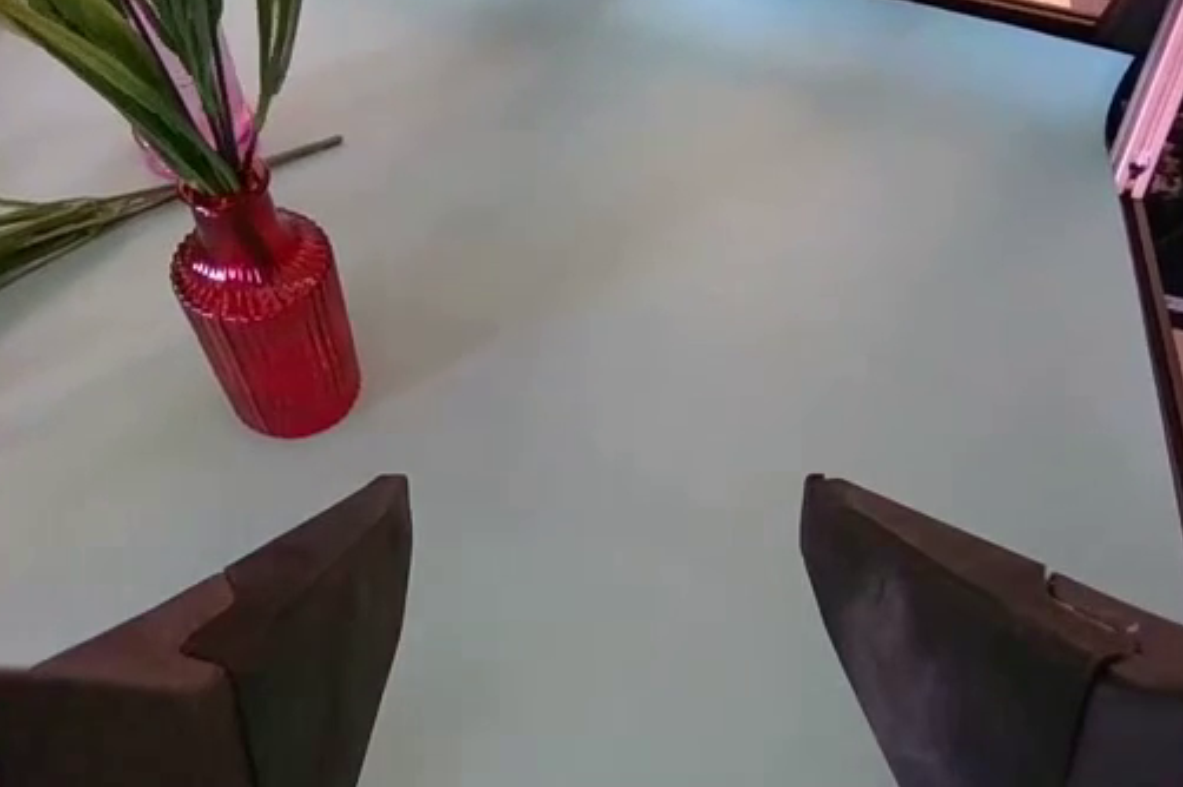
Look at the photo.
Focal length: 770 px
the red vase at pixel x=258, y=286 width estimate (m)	0.055
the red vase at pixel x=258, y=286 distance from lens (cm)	27.4
